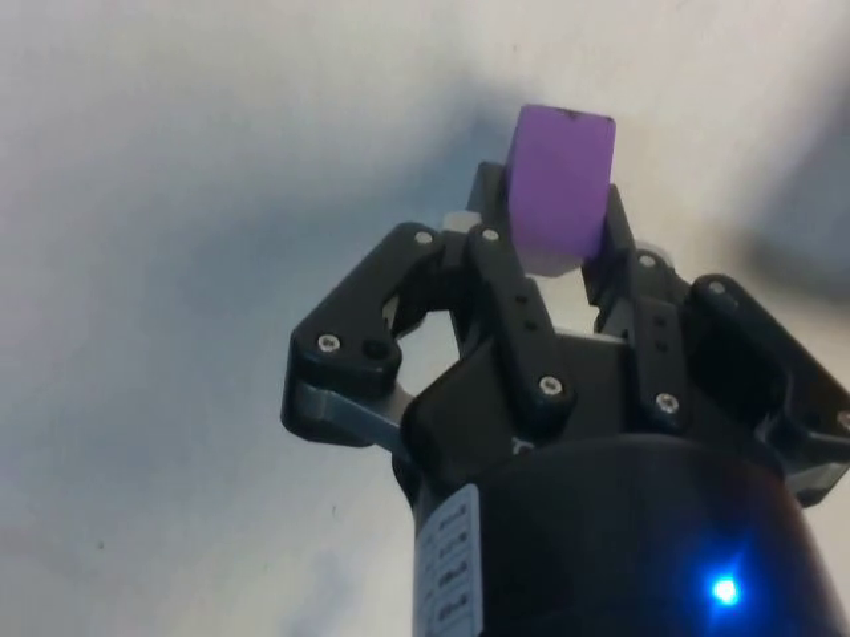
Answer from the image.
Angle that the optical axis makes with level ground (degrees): 52°
